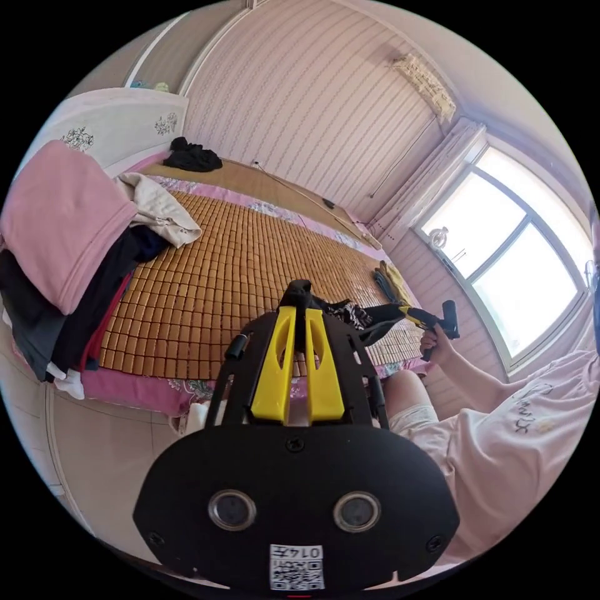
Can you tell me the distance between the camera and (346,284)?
83.4 centimetres

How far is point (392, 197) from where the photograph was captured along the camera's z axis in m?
1.94

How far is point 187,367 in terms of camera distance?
30.4 cm

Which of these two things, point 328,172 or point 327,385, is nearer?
point 327,385

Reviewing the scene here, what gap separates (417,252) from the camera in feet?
5.92

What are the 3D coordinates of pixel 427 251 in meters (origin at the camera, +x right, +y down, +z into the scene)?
(1.468, -0.653, 1.710)

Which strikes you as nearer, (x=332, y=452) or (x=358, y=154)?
(x=332, y=452)

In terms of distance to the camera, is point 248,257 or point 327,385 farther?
point 248,257

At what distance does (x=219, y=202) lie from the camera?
0.72m

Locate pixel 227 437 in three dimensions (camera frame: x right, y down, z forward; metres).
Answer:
(-0.025, 0.044, 0.046)

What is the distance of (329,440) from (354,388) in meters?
0.03

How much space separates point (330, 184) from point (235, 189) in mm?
1306

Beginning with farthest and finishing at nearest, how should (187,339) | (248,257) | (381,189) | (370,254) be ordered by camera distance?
(381,189) → (370,254) → (248,257) → (187,339)

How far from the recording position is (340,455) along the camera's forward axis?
0.140 ft

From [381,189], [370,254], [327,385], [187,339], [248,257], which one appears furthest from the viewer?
[381,189]

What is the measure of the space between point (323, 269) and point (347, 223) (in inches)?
40.65

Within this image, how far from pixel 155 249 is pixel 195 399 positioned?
0.40 metres

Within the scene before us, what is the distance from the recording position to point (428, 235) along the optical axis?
1.74 metres

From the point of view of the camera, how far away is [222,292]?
0.45 metres

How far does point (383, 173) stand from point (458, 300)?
5.672ft

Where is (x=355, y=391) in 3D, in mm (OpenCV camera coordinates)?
(22, 36, 68)

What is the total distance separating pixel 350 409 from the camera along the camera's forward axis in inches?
2.42

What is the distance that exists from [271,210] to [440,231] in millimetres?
1975
